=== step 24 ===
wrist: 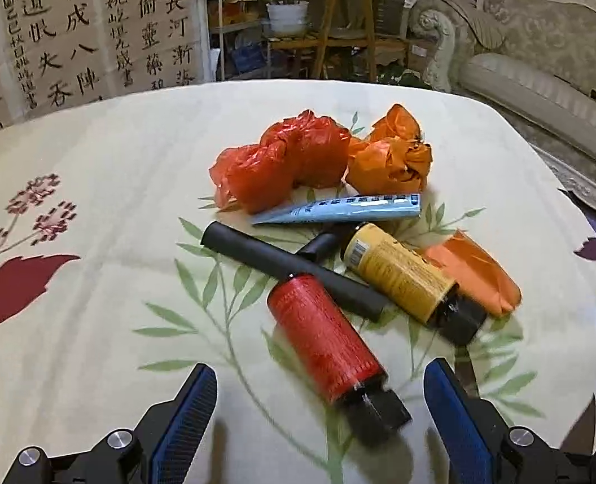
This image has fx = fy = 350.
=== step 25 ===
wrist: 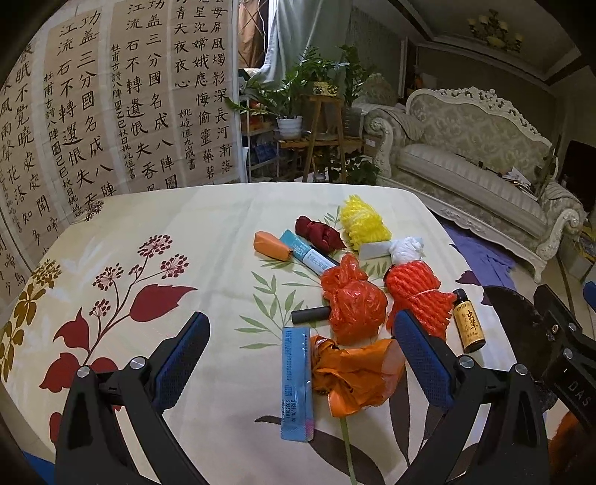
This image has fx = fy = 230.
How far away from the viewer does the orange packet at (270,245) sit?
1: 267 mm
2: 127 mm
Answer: 1: 267 mm
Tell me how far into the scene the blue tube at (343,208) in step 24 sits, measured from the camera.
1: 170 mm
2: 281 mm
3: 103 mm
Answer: 1: 170 mm
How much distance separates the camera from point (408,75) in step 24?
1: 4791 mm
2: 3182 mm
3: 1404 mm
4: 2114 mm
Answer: 3: 1404 mm
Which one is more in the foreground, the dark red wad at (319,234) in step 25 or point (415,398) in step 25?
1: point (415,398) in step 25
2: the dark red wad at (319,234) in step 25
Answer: 1: point (415,398) in step 25
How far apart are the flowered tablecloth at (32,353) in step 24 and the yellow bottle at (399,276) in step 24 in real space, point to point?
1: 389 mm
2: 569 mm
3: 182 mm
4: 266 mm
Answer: 3: 182 mm
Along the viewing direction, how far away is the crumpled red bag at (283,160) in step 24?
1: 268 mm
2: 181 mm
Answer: 2: 181 mm
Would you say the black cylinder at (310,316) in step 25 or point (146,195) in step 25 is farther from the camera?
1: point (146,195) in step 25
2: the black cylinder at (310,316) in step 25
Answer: 1: point (146,195) in step 25
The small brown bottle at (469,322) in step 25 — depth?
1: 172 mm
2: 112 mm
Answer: 1: 172 mm
